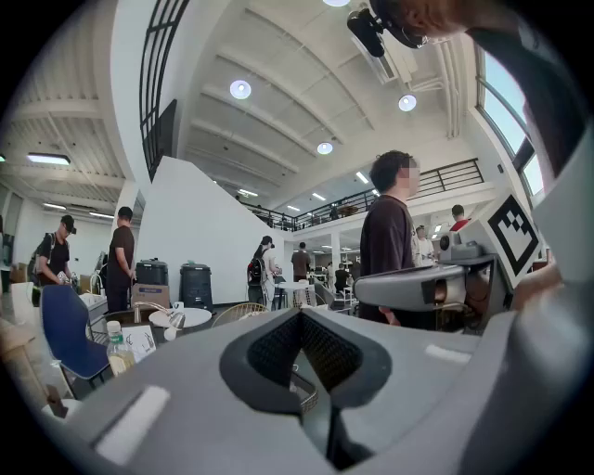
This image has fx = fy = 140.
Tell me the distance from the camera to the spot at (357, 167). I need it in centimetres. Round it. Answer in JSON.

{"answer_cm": 480}

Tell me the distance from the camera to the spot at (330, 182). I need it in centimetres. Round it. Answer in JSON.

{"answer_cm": 592}

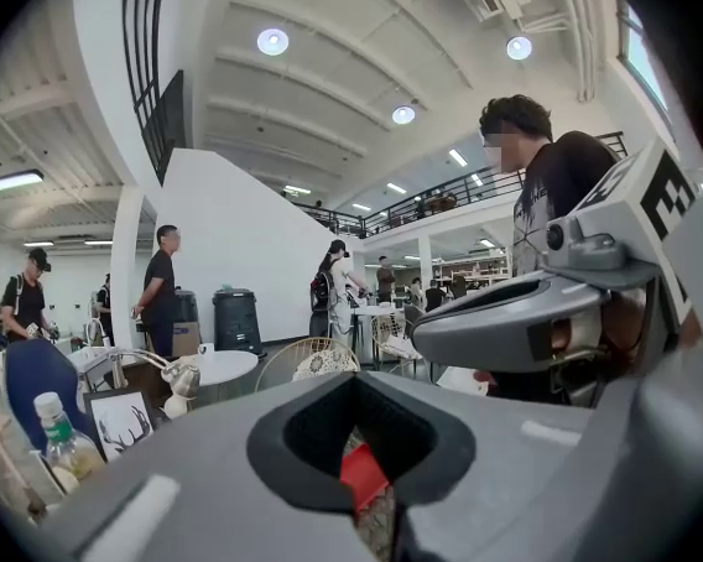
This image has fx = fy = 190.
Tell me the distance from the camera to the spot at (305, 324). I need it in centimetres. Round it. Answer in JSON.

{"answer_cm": 362}

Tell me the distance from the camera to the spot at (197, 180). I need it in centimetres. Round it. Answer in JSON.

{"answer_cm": 242}

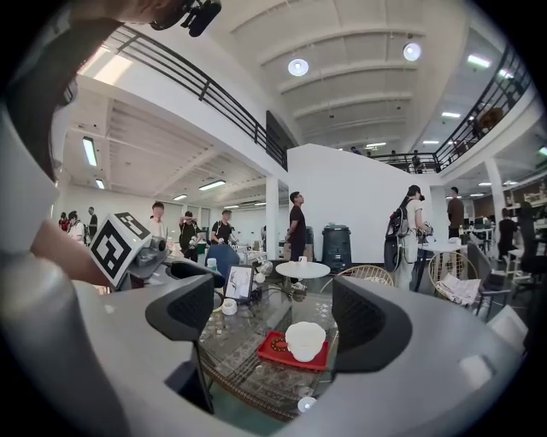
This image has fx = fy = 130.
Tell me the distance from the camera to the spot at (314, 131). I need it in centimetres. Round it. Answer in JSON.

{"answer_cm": 578}

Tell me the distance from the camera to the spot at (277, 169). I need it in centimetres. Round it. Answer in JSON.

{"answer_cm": 333}

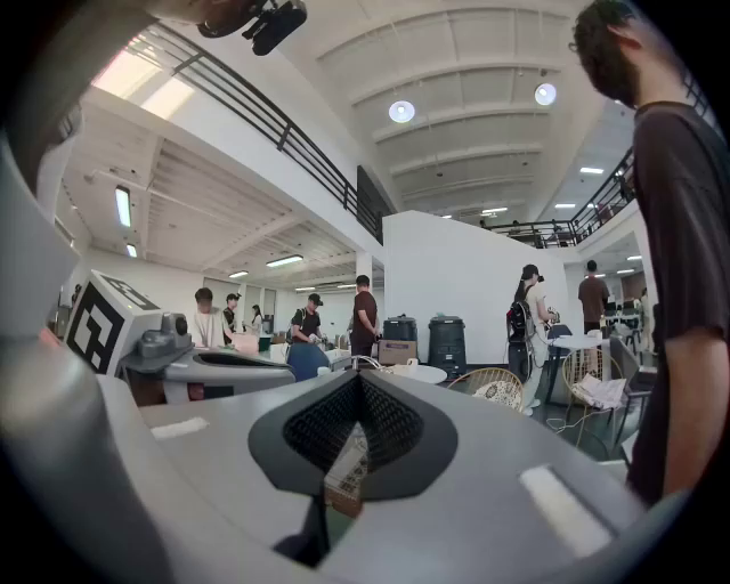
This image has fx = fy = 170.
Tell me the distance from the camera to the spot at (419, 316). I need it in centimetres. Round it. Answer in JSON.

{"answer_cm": 340}

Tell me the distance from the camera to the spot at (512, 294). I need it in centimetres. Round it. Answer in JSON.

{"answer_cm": 276}

